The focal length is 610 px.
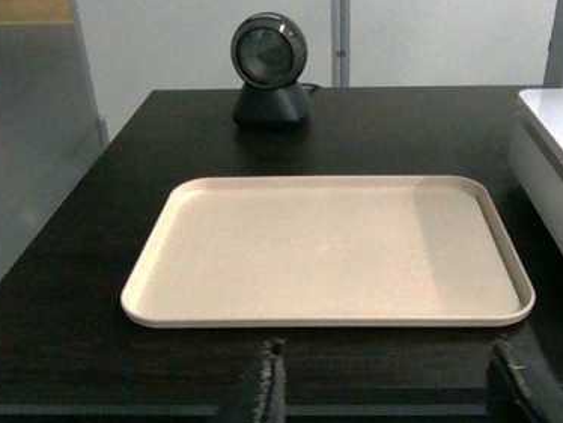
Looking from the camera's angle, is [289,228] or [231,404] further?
[289,228]

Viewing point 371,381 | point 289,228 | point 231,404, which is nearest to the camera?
point 231,404

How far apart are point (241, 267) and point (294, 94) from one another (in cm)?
32.8

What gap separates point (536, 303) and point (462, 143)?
0.30 metres

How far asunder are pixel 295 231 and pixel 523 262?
19.7 centimetres

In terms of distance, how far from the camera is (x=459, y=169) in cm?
63.4

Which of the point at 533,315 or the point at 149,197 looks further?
the point at 149,197

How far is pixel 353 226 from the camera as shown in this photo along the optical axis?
0.55 metres

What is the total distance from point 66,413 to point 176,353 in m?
0.08

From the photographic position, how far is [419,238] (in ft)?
1.71

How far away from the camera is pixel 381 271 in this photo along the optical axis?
0.48 m

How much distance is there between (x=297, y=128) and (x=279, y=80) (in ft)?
0.20

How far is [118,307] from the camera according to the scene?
469 millimetres

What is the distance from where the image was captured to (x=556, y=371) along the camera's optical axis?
1.228ft

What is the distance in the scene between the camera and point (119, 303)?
473mm

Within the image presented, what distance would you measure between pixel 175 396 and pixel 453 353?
0.610ft

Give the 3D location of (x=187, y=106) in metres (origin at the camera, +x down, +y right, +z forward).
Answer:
(-0.144, -0.127, 0.846)

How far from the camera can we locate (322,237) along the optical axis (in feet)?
1.76

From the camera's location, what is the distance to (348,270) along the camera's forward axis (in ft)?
1.60

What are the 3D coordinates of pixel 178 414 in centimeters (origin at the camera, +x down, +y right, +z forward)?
(13.5, -6.7, 40.3)

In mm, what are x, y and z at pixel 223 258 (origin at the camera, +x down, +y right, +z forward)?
(40, -48, 516)

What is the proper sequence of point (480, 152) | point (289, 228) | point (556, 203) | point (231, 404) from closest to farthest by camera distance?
1. point (231, 404)
2. point (556, 203)
3. point (289, 228)
4. point (480, 152)
